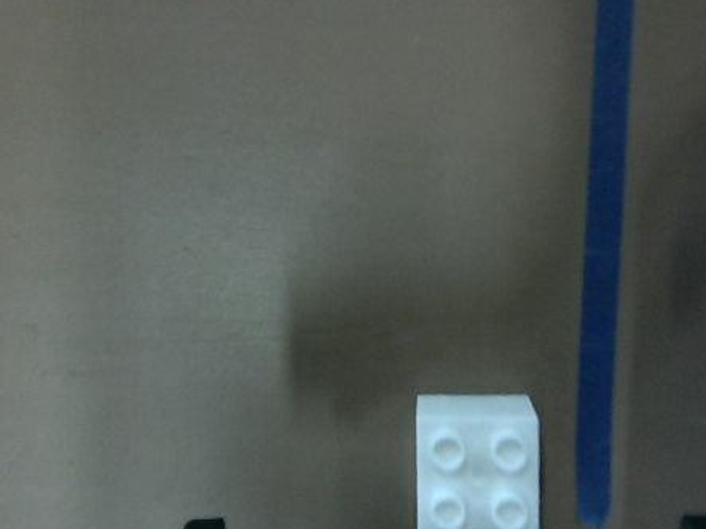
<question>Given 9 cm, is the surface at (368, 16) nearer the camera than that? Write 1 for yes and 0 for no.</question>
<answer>0</answer>
